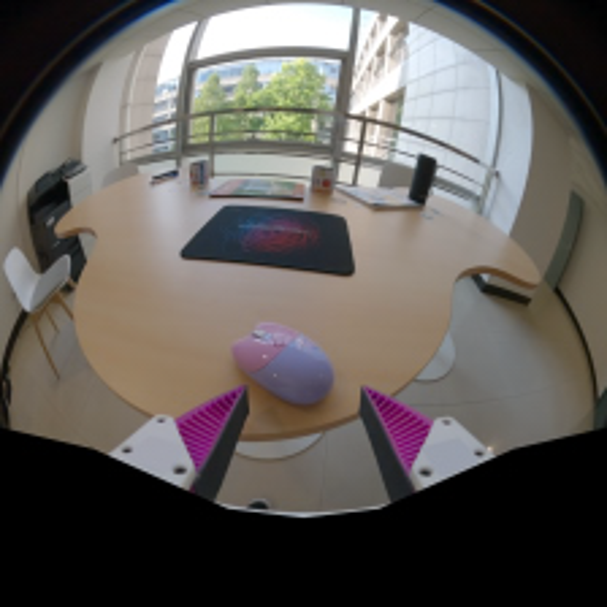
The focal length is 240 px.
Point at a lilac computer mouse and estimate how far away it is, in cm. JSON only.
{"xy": [283, 361], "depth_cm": 20.0}
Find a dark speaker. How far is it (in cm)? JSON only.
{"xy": [421, 180], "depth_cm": 74.2}
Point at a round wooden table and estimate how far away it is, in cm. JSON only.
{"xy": [163, 312], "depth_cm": 26.5}
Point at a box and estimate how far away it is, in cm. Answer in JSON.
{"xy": [199, 174], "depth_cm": 67.5}
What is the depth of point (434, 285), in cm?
37.6
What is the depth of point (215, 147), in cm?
172.5
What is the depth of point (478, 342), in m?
1.31
